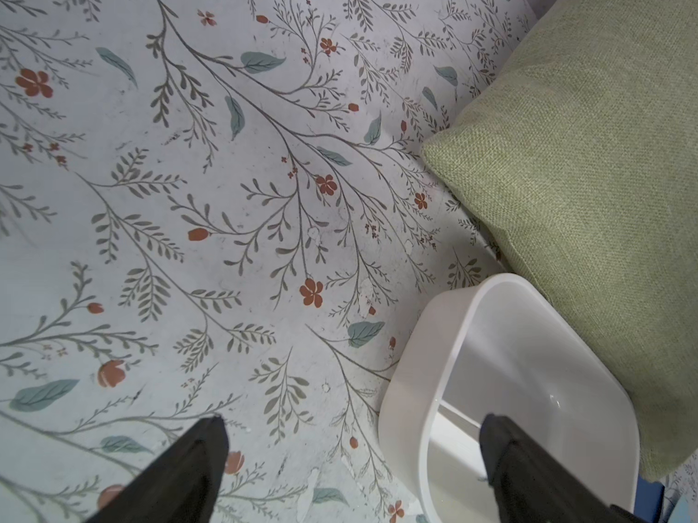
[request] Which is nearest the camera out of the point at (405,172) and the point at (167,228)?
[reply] The point at (167,228).
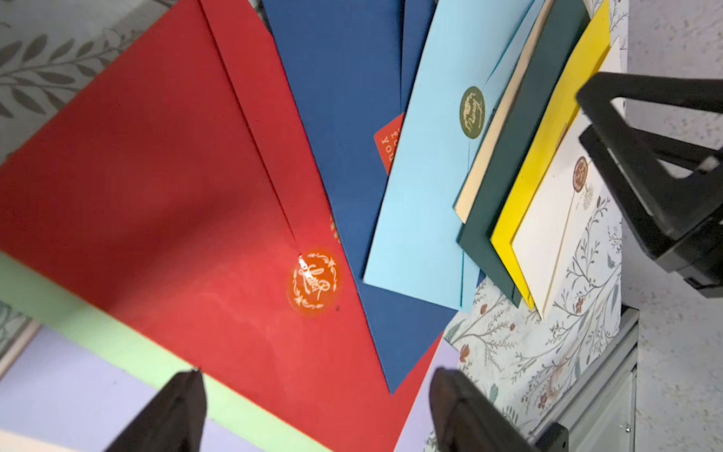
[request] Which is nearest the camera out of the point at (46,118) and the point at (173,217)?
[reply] The point at (46,118).
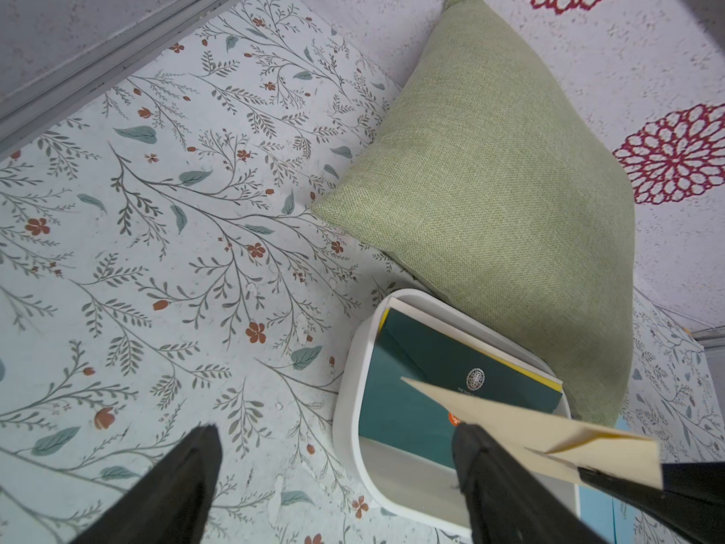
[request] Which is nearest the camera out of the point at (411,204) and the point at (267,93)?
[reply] The point at (411,204).
